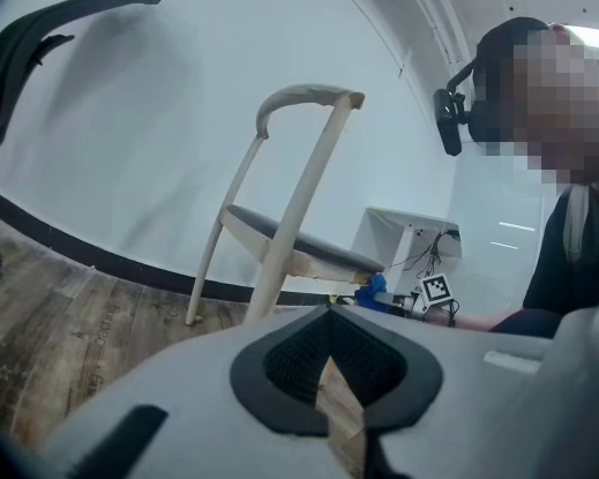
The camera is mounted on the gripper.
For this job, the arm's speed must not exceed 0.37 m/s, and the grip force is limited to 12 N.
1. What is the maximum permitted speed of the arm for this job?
The maximum permitted arm speed is 0.37 m/s.
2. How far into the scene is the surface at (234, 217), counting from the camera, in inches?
Roughly 15.6 inches from the viewpoint.
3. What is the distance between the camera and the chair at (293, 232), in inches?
The camera is 9.3 inches from the chair at (293, 232).
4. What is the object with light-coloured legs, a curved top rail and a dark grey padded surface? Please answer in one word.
Chair
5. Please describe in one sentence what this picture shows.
The picture shows a light wooden chair with a dark seat standing on a wood-look floor near a pale wall, with a person wearing a head-mounted device at the right.
